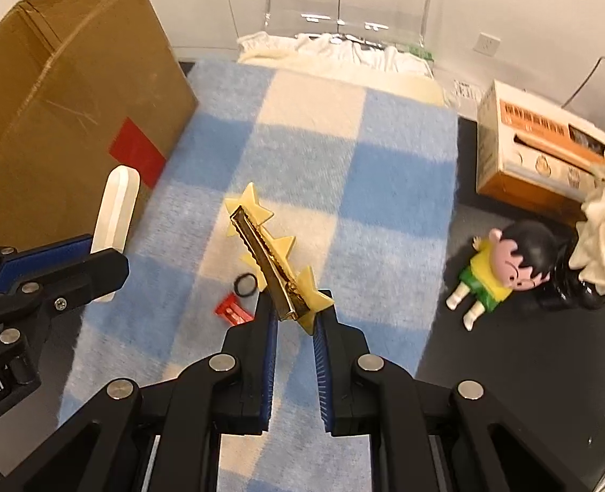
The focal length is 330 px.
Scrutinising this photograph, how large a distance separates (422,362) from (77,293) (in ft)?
1.059

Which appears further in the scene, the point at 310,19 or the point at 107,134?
the point at 310,19

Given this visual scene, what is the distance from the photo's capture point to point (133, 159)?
0.316 metres

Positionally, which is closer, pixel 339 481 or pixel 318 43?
pixel 339 481

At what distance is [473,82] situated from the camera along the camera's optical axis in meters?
1.077

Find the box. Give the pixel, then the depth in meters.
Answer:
(47,111), 0.183 meters

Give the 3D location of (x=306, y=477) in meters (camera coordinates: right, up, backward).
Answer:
(0.007, -0.252, -0.293)

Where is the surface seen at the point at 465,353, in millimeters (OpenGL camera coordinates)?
(181, -123, -322)

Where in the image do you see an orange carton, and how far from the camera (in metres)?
(535,154), 0.308 metres

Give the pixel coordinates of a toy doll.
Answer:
(497, 271)

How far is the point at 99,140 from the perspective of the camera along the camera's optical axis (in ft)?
0.833

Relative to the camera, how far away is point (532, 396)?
0.991 feet

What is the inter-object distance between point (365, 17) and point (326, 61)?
0.674 feet

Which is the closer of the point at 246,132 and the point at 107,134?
the point at 107,134

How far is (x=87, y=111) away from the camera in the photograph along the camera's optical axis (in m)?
0.224

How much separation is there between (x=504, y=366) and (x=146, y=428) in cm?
38.3

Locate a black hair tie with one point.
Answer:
(246, 284)

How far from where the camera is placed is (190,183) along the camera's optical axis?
0.376 meters

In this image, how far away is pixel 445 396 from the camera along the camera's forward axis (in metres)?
0.073

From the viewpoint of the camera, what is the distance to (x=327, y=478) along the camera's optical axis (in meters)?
0.292

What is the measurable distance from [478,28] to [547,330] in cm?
104.6

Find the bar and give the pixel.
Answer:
(118, 214)

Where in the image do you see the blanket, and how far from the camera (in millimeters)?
(369, 176), 372 millimeters
